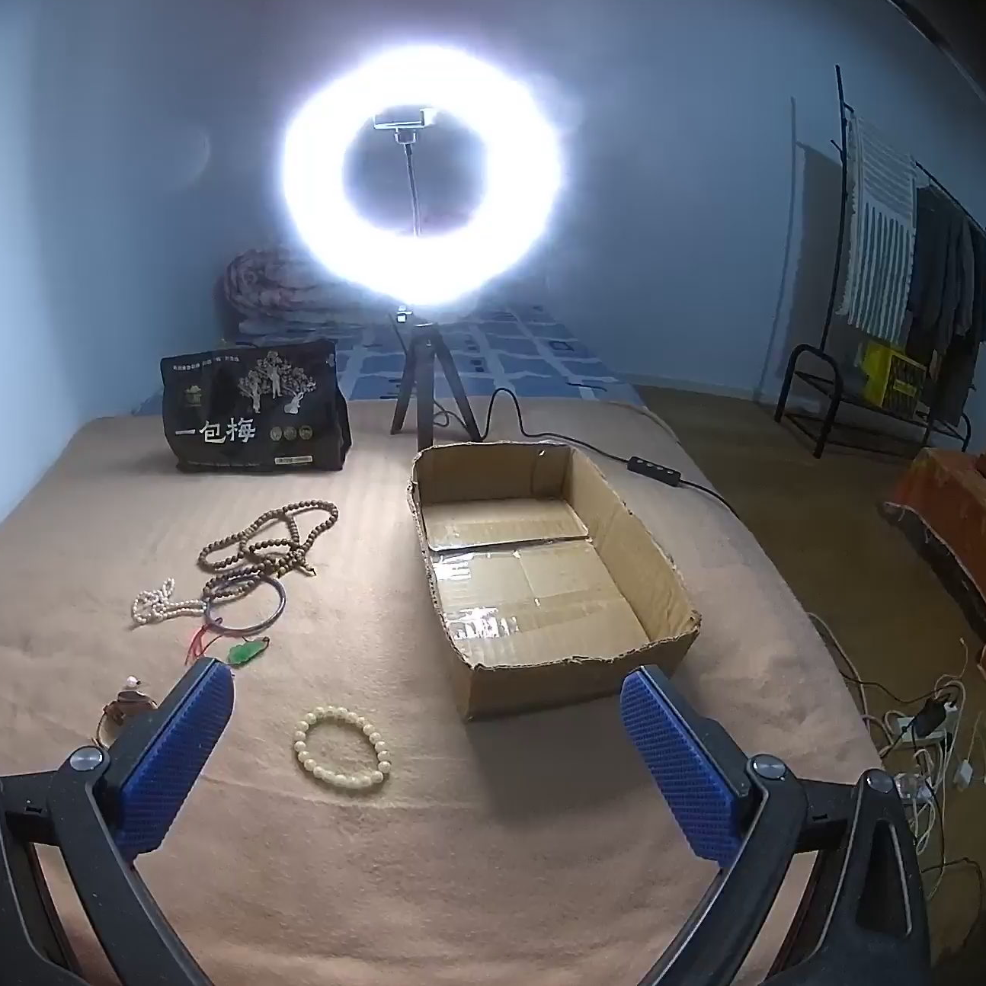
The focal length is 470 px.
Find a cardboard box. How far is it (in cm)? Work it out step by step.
Pixel: (556, 592)
Opposite edges: (431, 591), (654, 540)
Span in pixels = √((654 − 431)² + (591 − 540)²) = 229 px
Actual span ≈ 18.9 cm
Distance = focal length × actual span / span in pixels = 470 × 18.9 / 229 = 38.8 cm
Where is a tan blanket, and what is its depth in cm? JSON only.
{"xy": [523, 849], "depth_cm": 21.7}
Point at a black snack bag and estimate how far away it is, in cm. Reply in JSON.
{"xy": [238, 406], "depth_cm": 53.1}
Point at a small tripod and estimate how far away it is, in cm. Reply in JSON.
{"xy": [425, 347], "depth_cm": 51.0}
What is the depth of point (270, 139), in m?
1.153
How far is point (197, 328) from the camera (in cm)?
106.5
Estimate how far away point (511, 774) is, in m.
0.258
